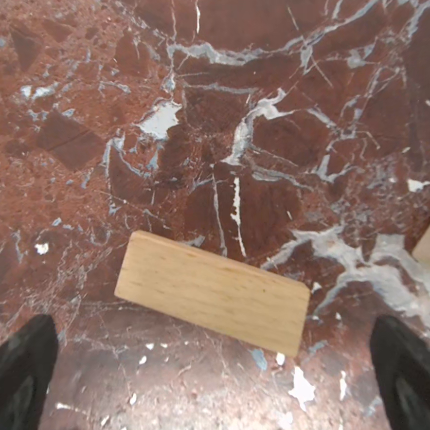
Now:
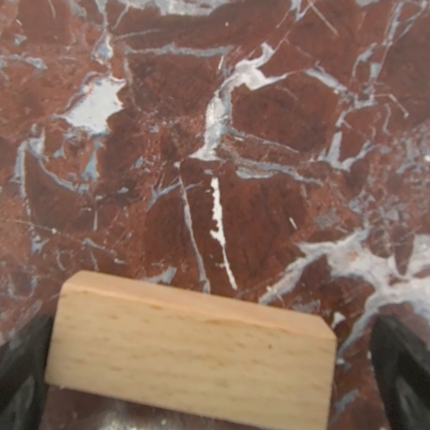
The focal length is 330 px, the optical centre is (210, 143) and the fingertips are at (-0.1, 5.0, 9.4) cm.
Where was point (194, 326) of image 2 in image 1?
[214, 271]
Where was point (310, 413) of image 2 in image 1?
[288, 339]
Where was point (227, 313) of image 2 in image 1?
[237, 266]
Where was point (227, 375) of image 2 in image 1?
[233, 306]
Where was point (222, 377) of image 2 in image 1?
[229, 307]
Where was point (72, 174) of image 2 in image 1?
[140, 164]
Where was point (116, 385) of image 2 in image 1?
[160, 302]
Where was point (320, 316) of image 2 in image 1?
[303, 283]
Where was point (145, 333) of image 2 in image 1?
[182, 272]
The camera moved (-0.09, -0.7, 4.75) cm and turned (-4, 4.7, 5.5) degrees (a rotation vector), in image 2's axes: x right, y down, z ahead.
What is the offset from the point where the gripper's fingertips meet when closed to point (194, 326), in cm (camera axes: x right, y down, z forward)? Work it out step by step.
Match in image 1: (214, 271)
Lens distortion: small
Without the rotation = (214, 271) rotated by (4, -4.7, -5.5) degrees = (198, 246)
Parallax in y = 246 − 326 = -80 px
Pixels from centre = 246 − 143 = 103 px
Depth = (focal length × move down − pixels from centre × move ahead) / parallax = (330 × (-0.7) − 103 × 4.75) / (-80) = (-231 − 489.25) / (-80) = -720.25 / (-80) = 9.0 cm
Right of the camera ≈ -0.4 cm
Down from the camera ≈ 4.7 cm
Offset = (right, down, depth) − fingertips = (-0.4, 4.7, 9.0) − (-0.1, 5.0, 9.4) = (-0.3, -0.3, -0.4) cm
Between the fingers? yes
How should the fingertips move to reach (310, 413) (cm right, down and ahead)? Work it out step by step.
Match in image 1: (288, 339)
Lens distortion: small
Without the rotation = (288, 339) rotated by (4, -4.7, -5.5) degrees = (274, 299)
Parallax in y = 299 − 413 = -114 px
Pixels from centre = 299 − 143 = 156 px
Depth = (focal length × move down − pixels from centre × move ahead) / parallax = (330 × (-0.7) − 156 × 4.75) / (-114) = (-231 − 741) / (-114) = -972 / (-114) = 8.5 cm
Right of the camera ≈ 2.6 cm
Down from the camera ≈ 6.6 cm
Offset = (right, down, depth) − fingertips = (2.6, 6.6, 8.5) − (-0.1, 5.0, 9.4) = (2.7, 1.6, -0.9) cm
Between the fingers? maybe
